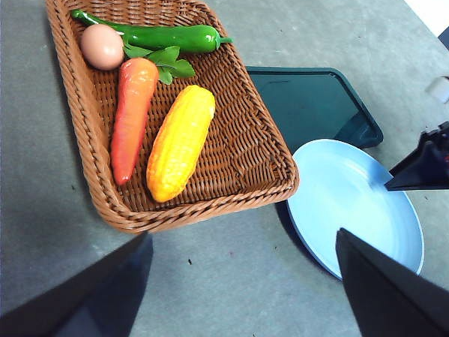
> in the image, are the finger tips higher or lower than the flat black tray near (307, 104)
Lower
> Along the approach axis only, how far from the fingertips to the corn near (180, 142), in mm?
199 mm
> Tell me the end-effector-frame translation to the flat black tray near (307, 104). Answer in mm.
96 mm right, 38 mm down, 423 mm forward
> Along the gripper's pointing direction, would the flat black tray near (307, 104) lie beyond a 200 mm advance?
Yes
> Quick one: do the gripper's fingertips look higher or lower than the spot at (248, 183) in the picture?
Lower
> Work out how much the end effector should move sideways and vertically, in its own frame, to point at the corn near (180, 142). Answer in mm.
62 mm left, 28 mm down
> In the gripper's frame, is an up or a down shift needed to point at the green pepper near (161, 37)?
Up
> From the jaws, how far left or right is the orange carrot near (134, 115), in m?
0.109 m left
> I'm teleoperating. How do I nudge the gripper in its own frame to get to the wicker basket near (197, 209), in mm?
40 mm left, 66 mm down, 140 mm forward
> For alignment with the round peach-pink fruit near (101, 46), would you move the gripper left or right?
Left
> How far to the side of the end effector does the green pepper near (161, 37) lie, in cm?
10.0 cm left
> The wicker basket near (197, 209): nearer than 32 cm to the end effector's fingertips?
Yes
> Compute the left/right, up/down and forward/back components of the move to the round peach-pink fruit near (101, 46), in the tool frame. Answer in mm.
150 mm left, 54 mm up, 266 mm forward
